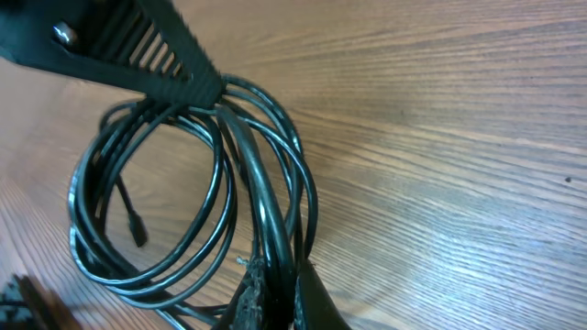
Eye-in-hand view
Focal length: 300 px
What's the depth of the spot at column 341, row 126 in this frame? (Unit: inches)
Approximately 12.5in

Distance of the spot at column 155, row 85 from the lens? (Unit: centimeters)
Approximately 13.7cm

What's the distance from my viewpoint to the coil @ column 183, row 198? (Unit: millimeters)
Approximately 383mm

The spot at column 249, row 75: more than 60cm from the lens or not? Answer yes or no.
No

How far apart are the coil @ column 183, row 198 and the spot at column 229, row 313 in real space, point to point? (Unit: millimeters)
Approximately 346mm

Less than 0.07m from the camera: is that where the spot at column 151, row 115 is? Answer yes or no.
No

